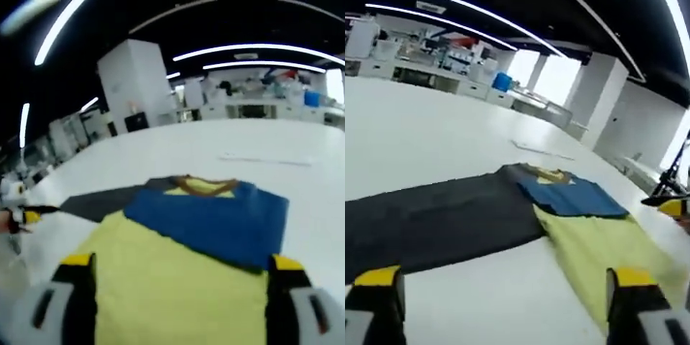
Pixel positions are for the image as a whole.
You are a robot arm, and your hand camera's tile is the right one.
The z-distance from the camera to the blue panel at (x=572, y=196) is 425 mm.
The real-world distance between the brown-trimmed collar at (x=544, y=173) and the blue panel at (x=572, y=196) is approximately 84 mm.
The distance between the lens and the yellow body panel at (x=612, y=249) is 308 mm.
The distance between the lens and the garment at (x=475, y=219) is 244 mm.
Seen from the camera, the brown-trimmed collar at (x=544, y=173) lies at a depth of 463 mm.
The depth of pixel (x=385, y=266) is 135 mm.
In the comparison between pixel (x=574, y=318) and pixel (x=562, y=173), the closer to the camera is pixel (x=574, y=318).
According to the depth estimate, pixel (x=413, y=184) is 248 mm from the camera.
